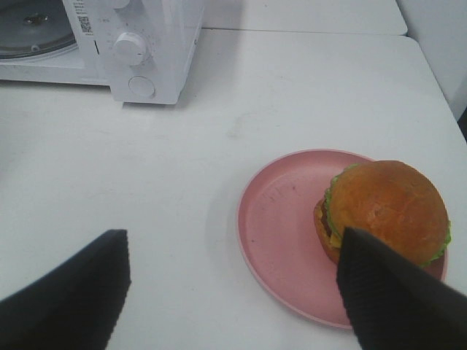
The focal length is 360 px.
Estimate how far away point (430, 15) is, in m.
0.628
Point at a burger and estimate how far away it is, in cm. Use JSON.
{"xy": [387, 200], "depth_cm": 29.7}
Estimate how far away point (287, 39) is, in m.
0.677
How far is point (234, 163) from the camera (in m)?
0.471
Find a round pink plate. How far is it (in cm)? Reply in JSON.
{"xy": [281, 219], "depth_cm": 41.1}
